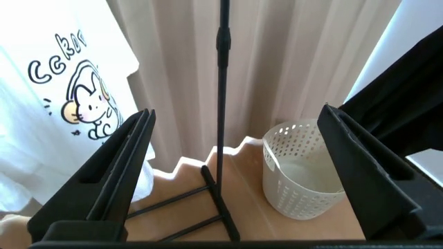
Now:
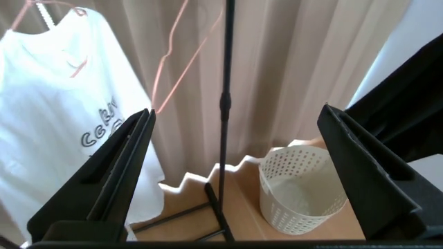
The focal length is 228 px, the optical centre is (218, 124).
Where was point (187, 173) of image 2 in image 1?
[182, 158]
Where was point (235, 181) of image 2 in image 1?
[235, 165]
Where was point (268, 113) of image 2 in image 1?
[271, 83]
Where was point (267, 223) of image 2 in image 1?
[271, 207]
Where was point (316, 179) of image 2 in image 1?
[325, 158]
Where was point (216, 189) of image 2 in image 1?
[214, 172]
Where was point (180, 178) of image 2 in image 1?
[174, 163]
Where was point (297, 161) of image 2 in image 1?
[303, 138]
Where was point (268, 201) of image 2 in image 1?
[273, 180]
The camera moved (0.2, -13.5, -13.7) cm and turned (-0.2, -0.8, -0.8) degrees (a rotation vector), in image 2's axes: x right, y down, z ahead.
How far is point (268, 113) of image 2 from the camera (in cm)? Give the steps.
Match in image 1: (271, 83)
Lens distortion: small
With the camera's turn undone = (271, 83) rotated by (0.2, 0.8, 0.8) degrees = (275, 83)
Disparity in y = 83 - 113 = -30 px
Pixels from centre = 83 - 124 = -41 px
Depth = (focal length * move down - pixels from centre * move ahead) / disparity = (228 * (-13.5) - (-41) * (-13.7)) / (-30) = (-3078 - 561.7) / (-30) = -3639.7 / (-30) = 121.3 cm
